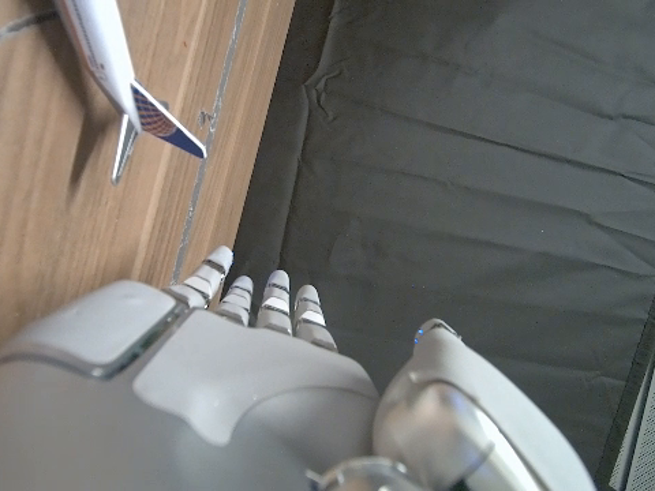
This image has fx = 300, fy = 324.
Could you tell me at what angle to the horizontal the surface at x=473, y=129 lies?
Roughly 89°

